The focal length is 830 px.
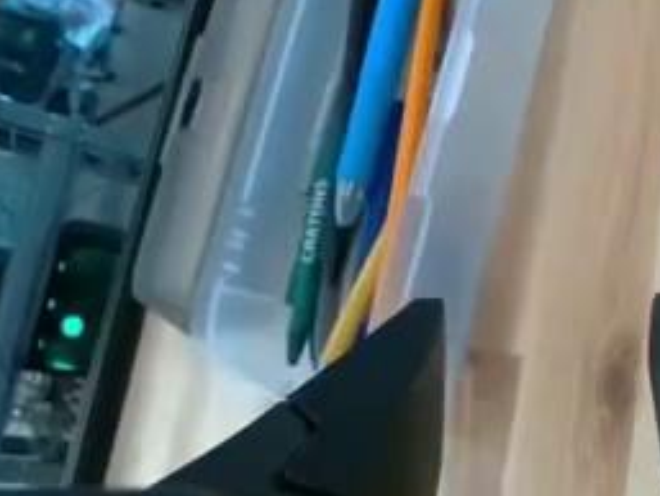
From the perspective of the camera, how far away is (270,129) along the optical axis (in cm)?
34.2

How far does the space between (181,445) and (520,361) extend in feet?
0.828

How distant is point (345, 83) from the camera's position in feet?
1.036

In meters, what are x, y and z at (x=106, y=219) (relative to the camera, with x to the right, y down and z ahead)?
(-0.764, -0.105, 3.090)

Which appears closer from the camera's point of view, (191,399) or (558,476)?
(558,476)

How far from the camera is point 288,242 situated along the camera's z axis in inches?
13.62

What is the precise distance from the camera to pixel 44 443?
308.4 centimetres

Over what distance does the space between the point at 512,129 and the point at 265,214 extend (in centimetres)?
12.9

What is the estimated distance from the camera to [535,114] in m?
0.248

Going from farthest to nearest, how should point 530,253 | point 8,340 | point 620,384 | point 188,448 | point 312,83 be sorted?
point 8,340 → point 188,448 → point 312,83 → point 530,253 → point 620,384

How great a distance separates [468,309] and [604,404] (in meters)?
0.057

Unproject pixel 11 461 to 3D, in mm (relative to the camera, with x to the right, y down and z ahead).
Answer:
(-1026, 696, 3002)

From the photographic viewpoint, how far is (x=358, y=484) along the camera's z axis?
63 mm

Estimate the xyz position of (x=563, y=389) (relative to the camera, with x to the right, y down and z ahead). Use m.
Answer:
(0.061, 0.037, 0.213)

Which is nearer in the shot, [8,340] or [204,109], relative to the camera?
[204,109]

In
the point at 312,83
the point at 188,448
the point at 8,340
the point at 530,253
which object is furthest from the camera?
the point at 8,340

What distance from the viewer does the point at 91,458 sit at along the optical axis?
533 mm

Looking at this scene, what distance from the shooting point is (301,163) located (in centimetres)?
34.5

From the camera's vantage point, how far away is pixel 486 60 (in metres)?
0.231

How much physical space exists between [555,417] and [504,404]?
21 mm

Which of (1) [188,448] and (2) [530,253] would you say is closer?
(2) [530,253]

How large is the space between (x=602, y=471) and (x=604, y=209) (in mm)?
67

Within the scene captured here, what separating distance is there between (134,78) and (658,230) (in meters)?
3.562
